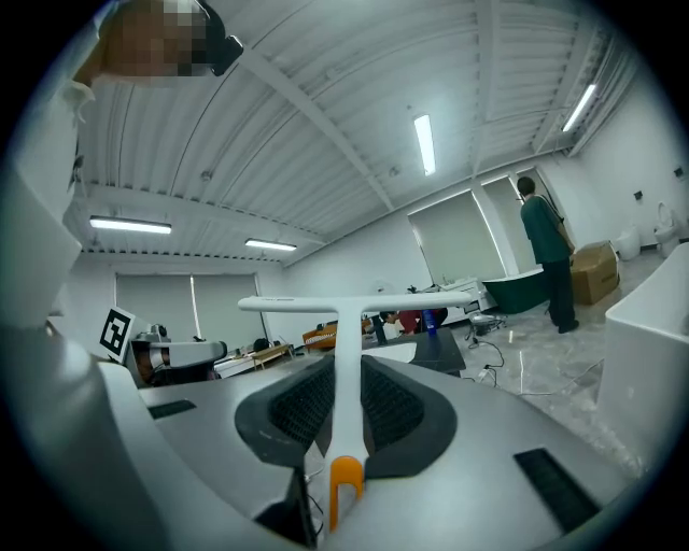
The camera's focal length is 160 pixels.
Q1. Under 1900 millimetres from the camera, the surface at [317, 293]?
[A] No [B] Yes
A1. A

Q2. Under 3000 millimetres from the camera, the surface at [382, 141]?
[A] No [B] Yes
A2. B

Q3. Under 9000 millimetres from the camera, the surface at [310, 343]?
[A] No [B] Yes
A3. B

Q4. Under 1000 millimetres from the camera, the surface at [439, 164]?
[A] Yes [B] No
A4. B

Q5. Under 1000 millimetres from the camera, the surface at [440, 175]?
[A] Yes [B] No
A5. B

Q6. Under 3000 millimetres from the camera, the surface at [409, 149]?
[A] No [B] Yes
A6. B

